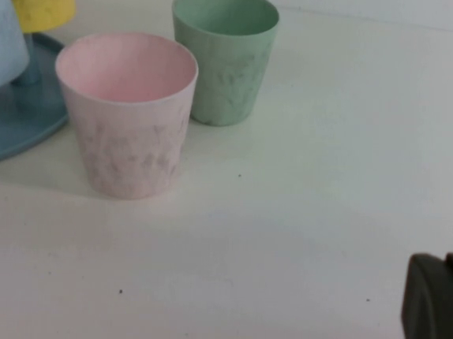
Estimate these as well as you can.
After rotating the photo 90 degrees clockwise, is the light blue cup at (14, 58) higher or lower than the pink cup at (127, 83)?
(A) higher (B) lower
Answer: (A) higher
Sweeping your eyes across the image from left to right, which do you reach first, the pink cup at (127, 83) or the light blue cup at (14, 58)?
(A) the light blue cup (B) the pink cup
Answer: (A) the light blue cup
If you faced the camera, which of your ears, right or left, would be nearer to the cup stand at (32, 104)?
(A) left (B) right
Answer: (B) right
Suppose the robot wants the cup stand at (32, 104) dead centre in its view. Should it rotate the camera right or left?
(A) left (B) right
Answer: (A) left
